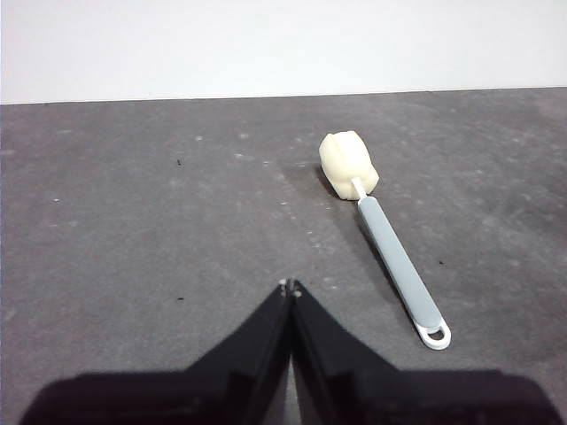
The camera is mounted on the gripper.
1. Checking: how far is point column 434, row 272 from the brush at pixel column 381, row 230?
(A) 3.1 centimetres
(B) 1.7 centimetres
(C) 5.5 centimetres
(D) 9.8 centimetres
(C)
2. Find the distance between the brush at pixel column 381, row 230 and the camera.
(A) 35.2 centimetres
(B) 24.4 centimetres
(A)
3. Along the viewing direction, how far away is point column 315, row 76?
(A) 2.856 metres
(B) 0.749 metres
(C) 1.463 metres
(B)
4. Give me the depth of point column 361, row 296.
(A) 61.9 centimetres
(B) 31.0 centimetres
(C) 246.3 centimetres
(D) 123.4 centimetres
(B)
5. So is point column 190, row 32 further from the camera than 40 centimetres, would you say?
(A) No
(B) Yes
(B)
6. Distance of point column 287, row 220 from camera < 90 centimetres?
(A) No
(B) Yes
(B)
